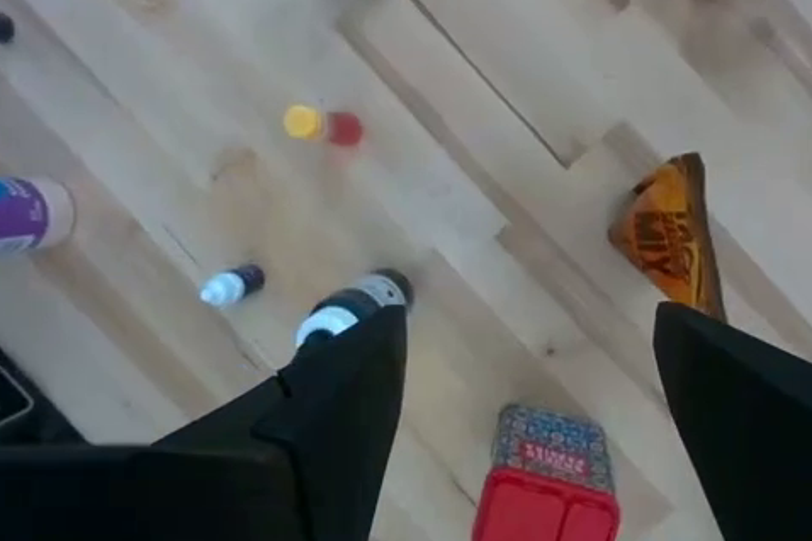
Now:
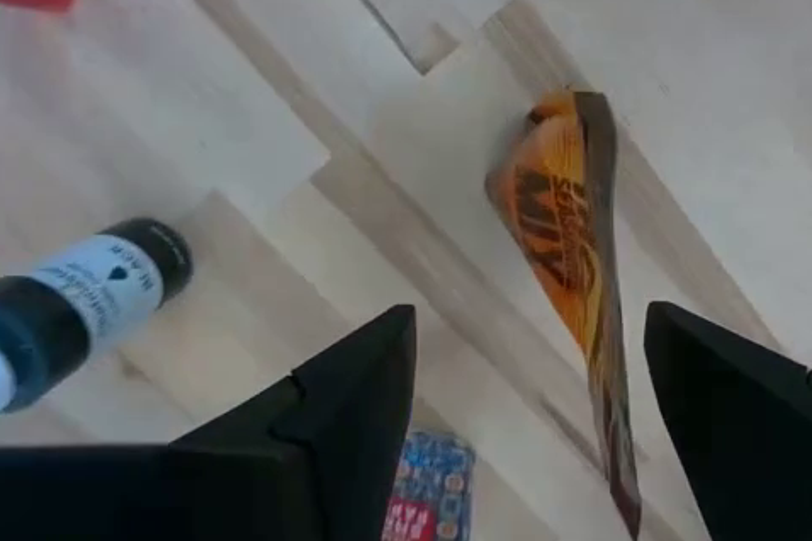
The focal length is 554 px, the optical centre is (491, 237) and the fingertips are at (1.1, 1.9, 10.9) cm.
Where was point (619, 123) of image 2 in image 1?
[705, 170]
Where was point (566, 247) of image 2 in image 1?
[672, 253]
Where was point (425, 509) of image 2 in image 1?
[581, 458]
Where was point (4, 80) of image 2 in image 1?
[313, 188]
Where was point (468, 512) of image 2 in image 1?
[610, 464]
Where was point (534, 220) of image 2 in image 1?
[648, 241]
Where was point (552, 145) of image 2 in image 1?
[660, 192]
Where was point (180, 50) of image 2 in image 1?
[419, 163]
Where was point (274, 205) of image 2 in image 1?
[469, 254]
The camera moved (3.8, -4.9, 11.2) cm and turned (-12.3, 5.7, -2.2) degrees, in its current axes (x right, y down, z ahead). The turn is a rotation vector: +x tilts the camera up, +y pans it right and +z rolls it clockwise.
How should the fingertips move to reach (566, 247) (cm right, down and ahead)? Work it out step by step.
In image 1: (672, 253)
Lens distortion: small
With the camera's turn undone = (672, 253) rotated by (12.3, -5.7, 2.2) degrees = (616, 140)
Disparity in y = 140 - 247 = -107 px
Pixels from centre = 140 - 237 = -97 px
Depth = (focal length * move down - pixels from centre * move ahead) / disparity = (554 * (-4.9) - (-97) * 11.2) / (-107) = (-2714.6 - (-1086.4)) / (-107) = -1628.2 / (-107) = 15.2 cm
Right of the camera = (x - centre x) * depth / focal length = (566 - 491) * 15.2 / 554 = 2.1 cm
Down from the camera = (y - centre y) * depth / focal length = (247 - 237) * 15.2 / 554 = 0.3 cm
From the fingertips = (right, down, depth) - fingertips = (2.1, 0.3, 15.2) - (1.1, 1.9, 10.9) = (1.0, -1.6, 4.3) cm
Is that point where the fingertips would close? no
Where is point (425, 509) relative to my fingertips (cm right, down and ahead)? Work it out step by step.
In image 1: (581, 458)
Lens distortion: small
With the camera's turn undone = (581, 458) rotated by (12.3, -5.7, 2.2) degrees = (516, 330)
Disparity in y = 330 - 509 = -179 px
Pixels from centre = 330 - 237 = 93 px
Depth = (focal length * move down - pixels from centre * move ahead) / disparity = (554 * (-4.9) - 93 * 11.2) / (-179) = (-2714.6 - 1041.6) / (-179) = -3756.2 / (-179) = 21.0 cm
Right of the camera = (x - centre x) * depth / focal length = (425 - 491) * 21.0 / 554 = -2.5 cm
Down from the camera = (y - centre y) * depth / focal length = (509 - 237) * 21.0 / 554 = 10.3 cm
From the fingertips = (right, down, depth) - fingertips = (-2.5, 10.3, 21.0) - (1.1, 1.9, 10.9) = (-3.6, 8.4, 10.1) cm
Is that point where the fingertips would close? no
